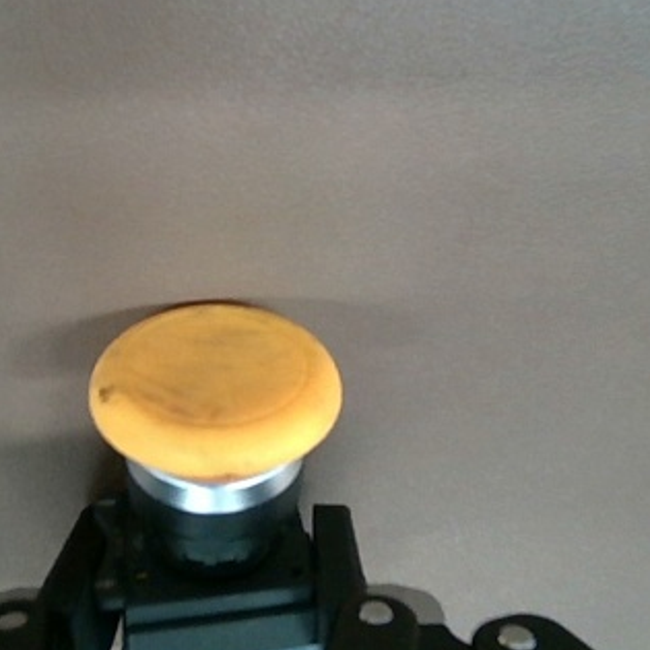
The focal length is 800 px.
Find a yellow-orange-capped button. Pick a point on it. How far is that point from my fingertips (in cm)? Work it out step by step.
Where the fingertips would meet: pixel (216, 550), depth ≈ 16.4 cm
Yellow-orange-capped button: pixel (211, 393), depth ≈ 12.3 cm
Ahead = object depth - fingertip depth = 12.3 - 16.4 = -4.1 cm
Right of the fingertips ≈ 0.2 cm
Down from the fingertips ≈ -4.0 cm
Distance = √(ahead² + right² + down²) = √((-4.1)² + 0.2² + (-4.0)²) = 5.7 cm
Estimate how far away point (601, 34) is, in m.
0.13
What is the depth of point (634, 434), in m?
0.17
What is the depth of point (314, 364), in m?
0.13
